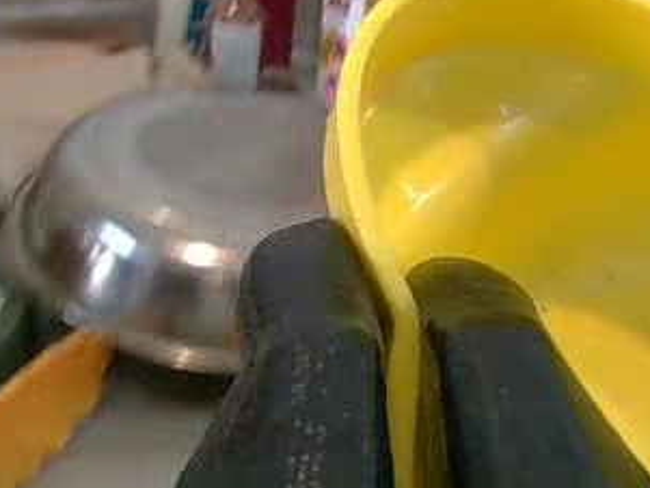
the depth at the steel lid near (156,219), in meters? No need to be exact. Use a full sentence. The range from the camera to the steel lid near (156,219) is 0.30 meters.
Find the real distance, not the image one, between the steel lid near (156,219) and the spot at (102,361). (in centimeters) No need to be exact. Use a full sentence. In the real scene, the steel lid near (156,219) and the spot at (102,361) are separated by 5 centimeters, point to point.
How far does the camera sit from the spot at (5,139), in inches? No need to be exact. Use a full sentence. In camera coordinates, the spot at (5,139) has a depth of 15 inches.
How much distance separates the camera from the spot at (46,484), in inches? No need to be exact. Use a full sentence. The camera is separated from the spot at (46,484) by 10 inches.
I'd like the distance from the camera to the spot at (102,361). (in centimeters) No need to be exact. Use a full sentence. The z-distance from the camera to the spot at (102,361) is 29 centimeters.
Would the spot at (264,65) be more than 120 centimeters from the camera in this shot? No.
